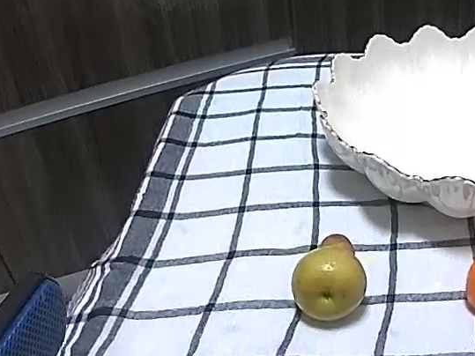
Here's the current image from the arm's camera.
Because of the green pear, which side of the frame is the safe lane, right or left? left
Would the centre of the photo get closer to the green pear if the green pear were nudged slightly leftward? yes
